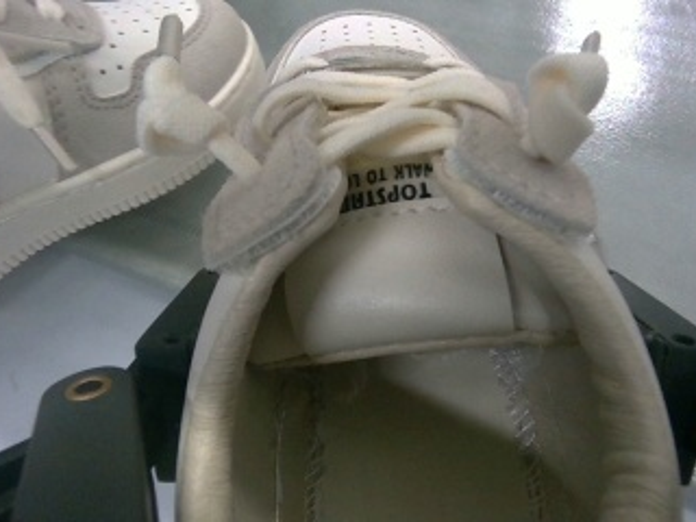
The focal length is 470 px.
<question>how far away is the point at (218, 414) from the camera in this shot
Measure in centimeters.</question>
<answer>6.4 cm, roughly.</answer>
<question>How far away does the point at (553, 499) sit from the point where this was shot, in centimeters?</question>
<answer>Estimated at 7.7 cm.</answer>
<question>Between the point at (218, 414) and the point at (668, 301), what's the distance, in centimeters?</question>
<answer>14.8 cm</answer>
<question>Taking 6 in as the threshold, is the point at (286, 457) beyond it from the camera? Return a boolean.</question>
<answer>False</answer>
